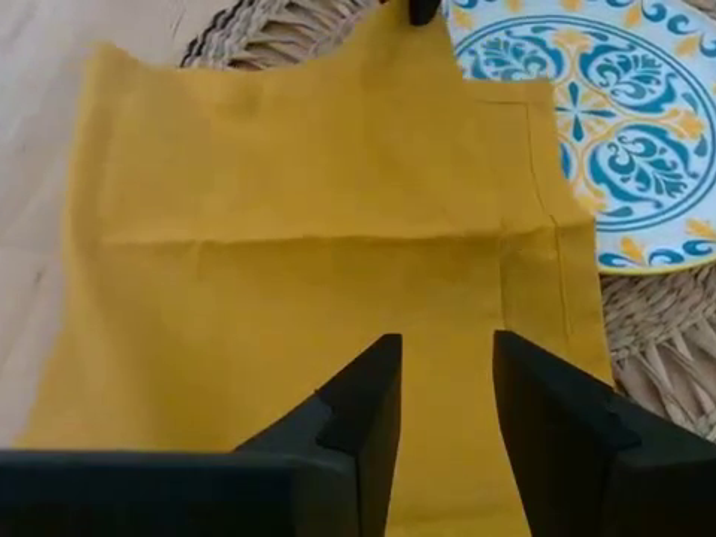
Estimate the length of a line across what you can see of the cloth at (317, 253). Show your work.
Real size ~ 23.5 cm
Endpoints: (66, 208), (601, 305)
Size in the image = sqrt((601 - 66)**2 + (305 - 208)**2) = 544 px
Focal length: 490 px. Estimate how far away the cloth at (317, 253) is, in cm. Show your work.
Distance from the camera = focal length * real size / size in the image = 490 * 23.5 / 544 = 21.2 cm
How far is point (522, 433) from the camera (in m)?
0.09
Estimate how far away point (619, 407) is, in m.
0.07
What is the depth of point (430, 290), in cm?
19.9
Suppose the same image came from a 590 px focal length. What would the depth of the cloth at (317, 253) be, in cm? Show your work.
Distance from the camera = focal length * real size / size in the image = 590 * 23.5 / 544 = 25.5 cm
